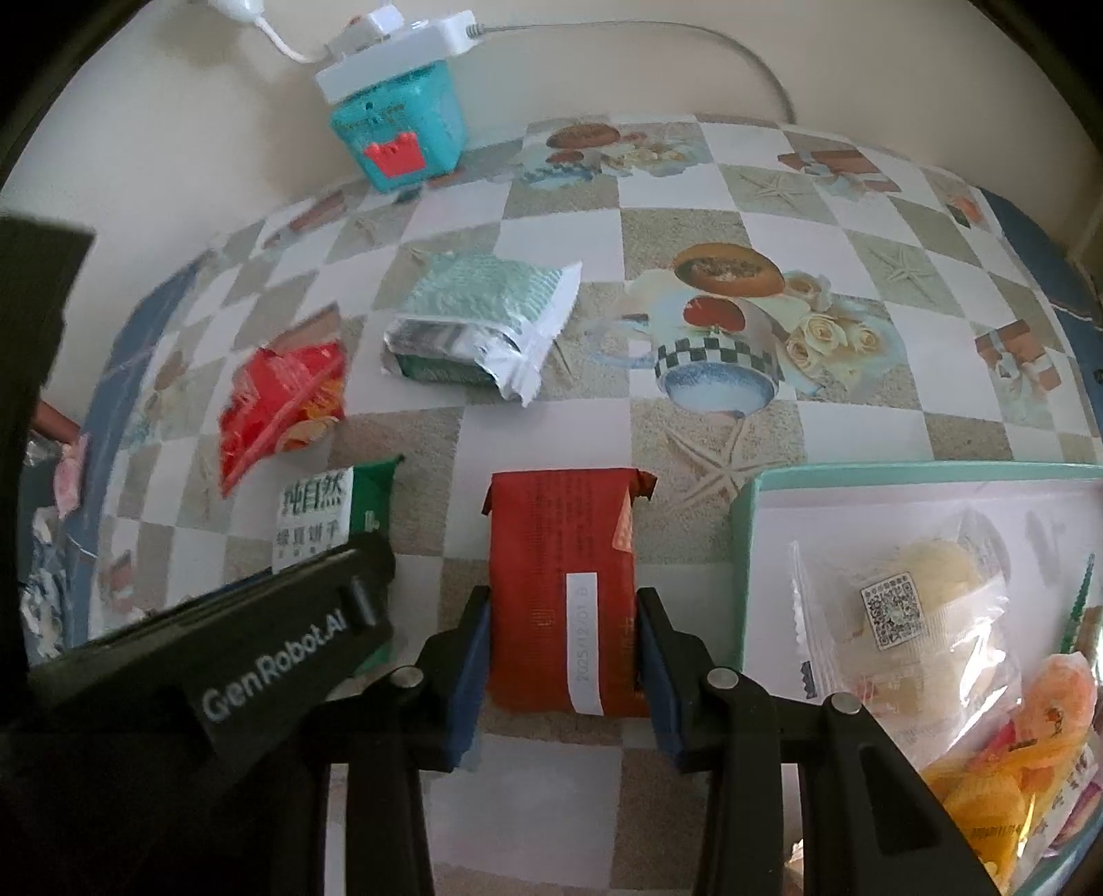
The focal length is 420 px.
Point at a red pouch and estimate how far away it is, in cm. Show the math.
Pixel: (560, 527)
Opposite edges: (491, 587), (634, 592)
Size in the image = √((634 - 491)² + (592 - 587)²) = 143 px
Real size ≈ 3.9 cm
Depth = focal length × real size / size in the image = 420 × 3.9 / 143 = 11.5 cm
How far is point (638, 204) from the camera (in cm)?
19.5
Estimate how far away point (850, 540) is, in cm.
12.0
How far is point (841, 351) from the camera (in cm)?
14.7
